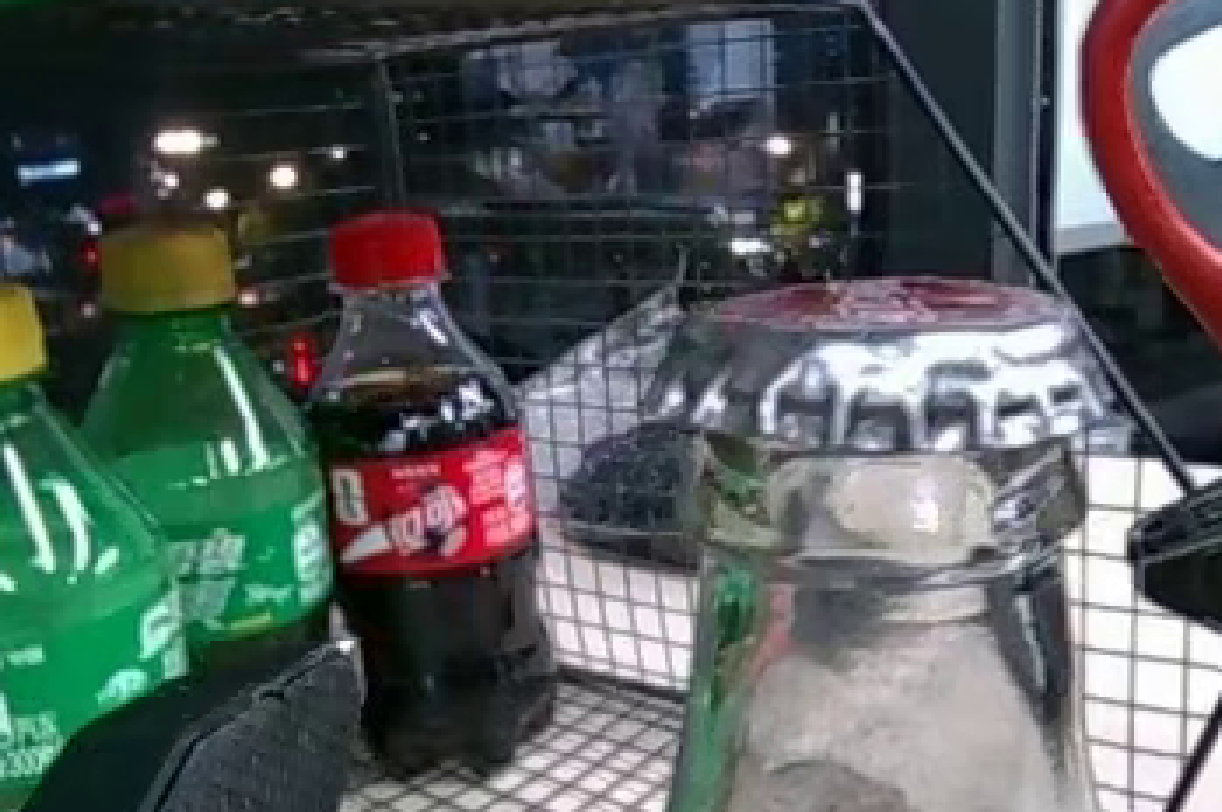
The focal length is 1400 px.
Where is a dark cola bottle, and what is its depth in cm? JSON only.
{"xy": [414, 418], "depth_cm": 36.9}
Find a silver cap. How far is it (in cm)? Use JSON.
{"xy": [842, 365], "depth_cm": 9.5}
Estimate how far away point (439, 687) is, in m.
0.393
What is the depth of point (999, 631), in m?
0.098
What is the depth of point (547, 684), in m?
0.425
